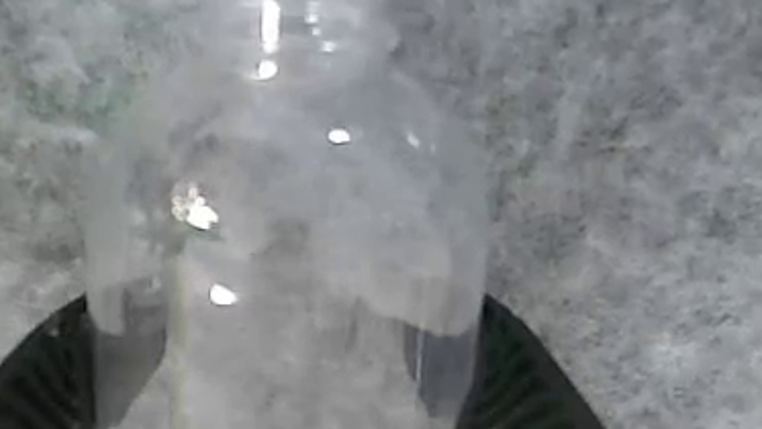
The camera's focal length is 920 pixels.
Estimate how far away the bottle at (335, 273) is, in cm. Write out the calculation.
Physical span: about 5.1 cm
Opposite edges: (88, 273), (483, 273)
Span in pixels = 483 - 88 = 395 px
Depth = focal length * physical span / span in pixels = 920 * 5.1 / 395 = 11.9 cm
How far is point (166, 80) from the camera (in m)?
0.112
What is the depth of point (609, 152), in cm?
12.1
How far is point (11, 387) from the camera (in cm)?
10.4
